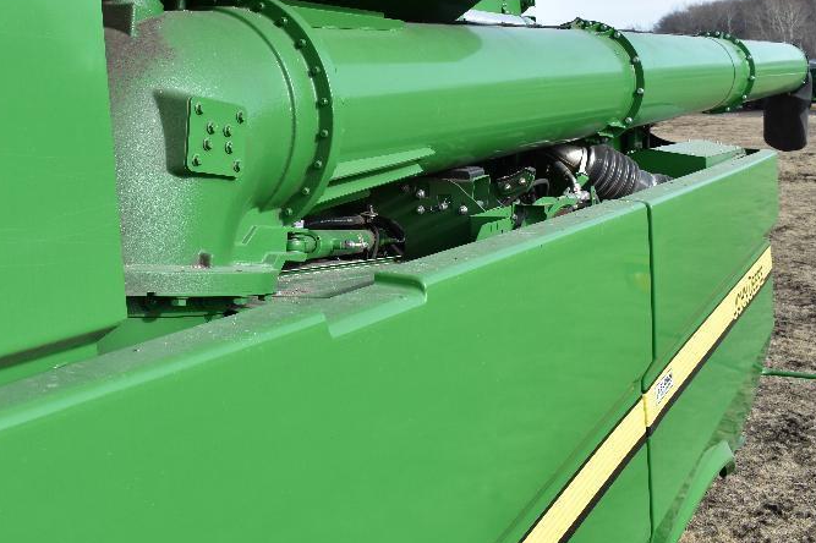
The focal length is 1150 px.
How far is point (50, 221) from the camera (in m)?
2.77
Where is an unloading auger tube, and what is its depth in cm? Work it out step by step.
Position in the image: (377, 127)
Endpoints: (121, 163), (804, 67)
Size in the image = sqrt((804 - 121)^2 + (163 - 67)^2) = 690 px
Physical size: about 250.0 cm
Distance from the camera = focal length * physical size / size in the image = 1150 * 250.0 / 690 = 416.7 cm
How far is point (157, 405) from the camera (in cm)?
255.3
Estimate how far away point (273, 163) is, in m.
3.79
